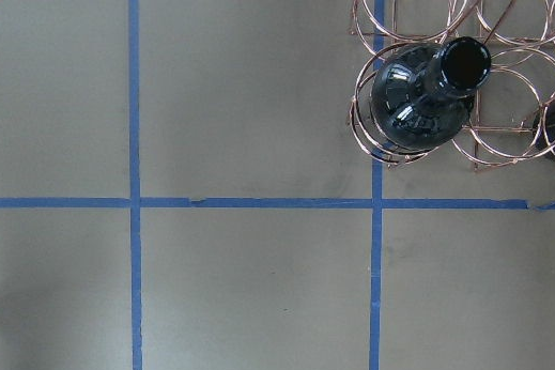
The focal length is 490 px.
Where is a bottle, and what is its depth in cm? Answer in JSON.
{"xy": [425, 86], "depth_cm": 29.1}
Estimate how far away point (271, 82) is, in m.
0.494
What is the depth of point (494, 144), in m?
0.503
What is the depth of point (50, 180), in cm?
49.9
